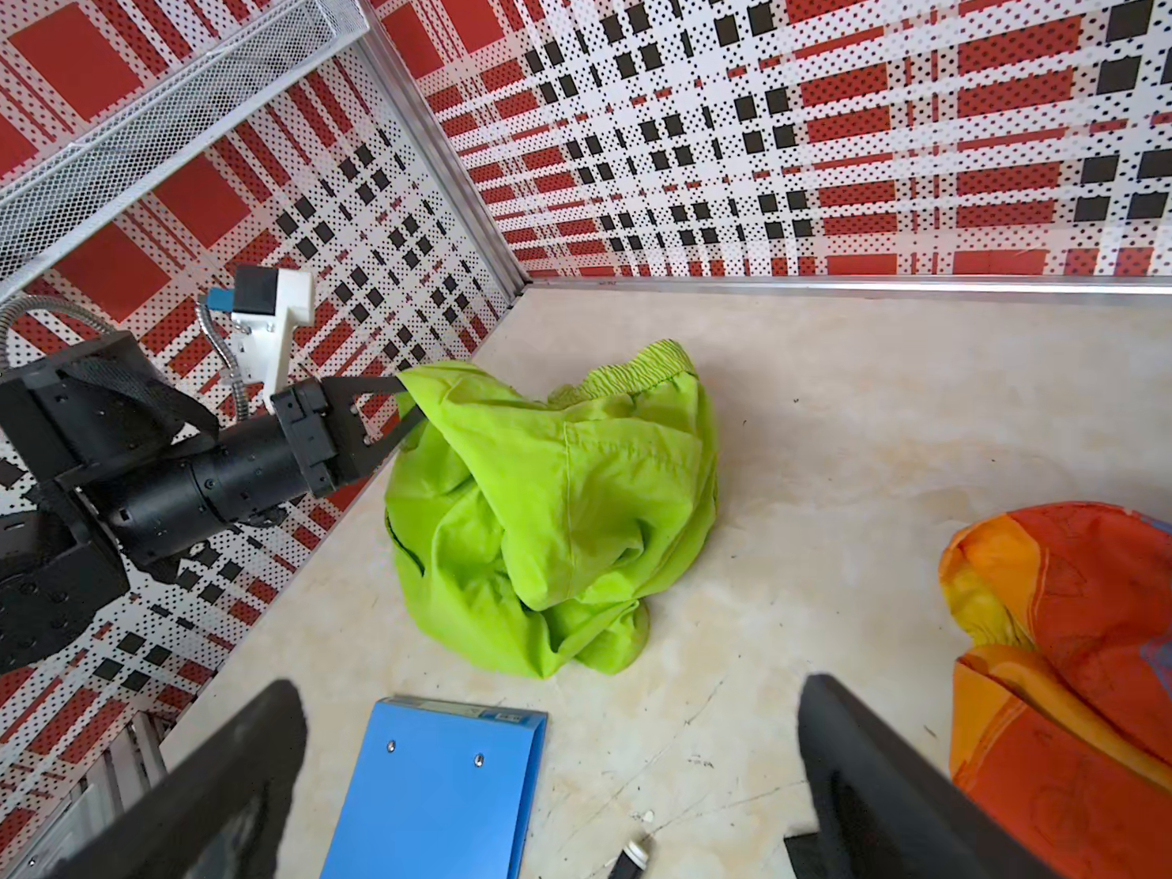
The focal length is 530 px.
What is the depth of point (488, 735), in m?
0.395
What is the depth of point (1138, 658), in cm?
19.9
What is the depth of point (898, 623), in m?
0.335
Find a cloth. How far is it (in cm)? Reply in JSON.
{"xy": [550, 505], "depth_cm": 32.4}
